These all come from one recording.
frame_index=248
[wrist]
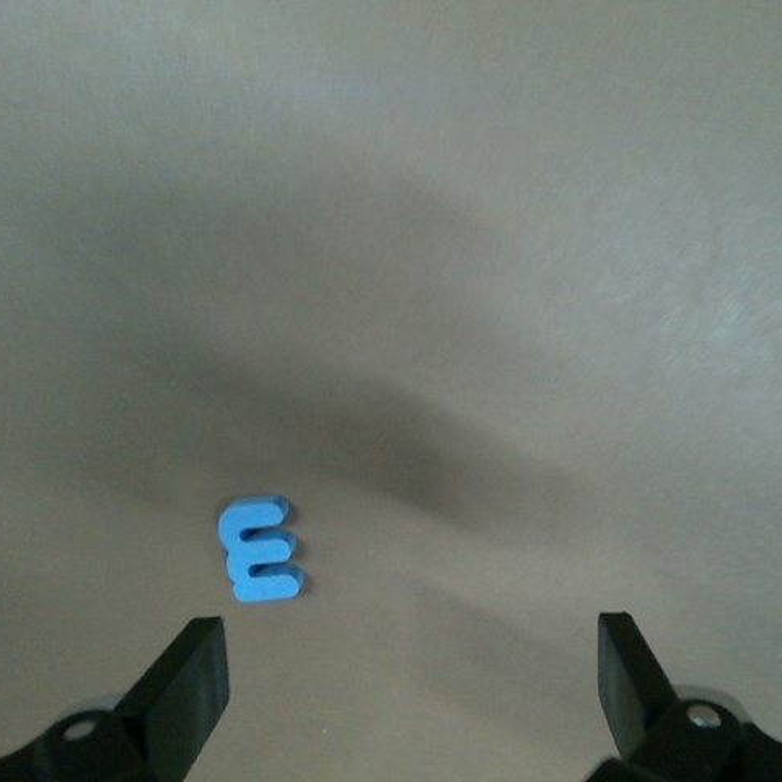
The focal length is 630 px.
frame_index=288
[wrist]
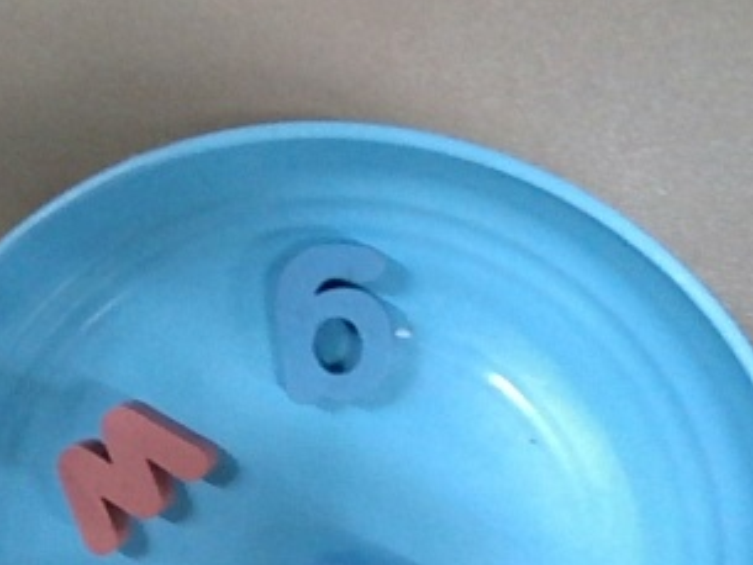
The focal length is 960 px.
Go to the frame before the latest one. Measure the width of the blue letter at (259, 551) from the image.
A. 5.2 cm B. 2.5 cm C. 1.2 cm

B

